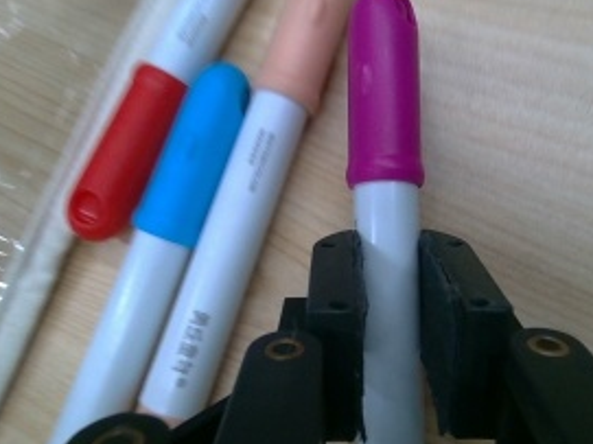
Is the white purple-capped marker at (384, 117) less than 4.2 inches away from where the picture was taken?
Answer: yes
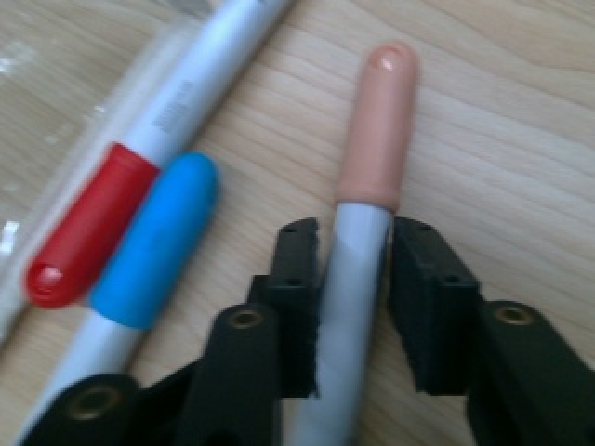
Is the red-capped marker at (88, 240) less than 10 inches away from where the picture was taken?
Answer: yes
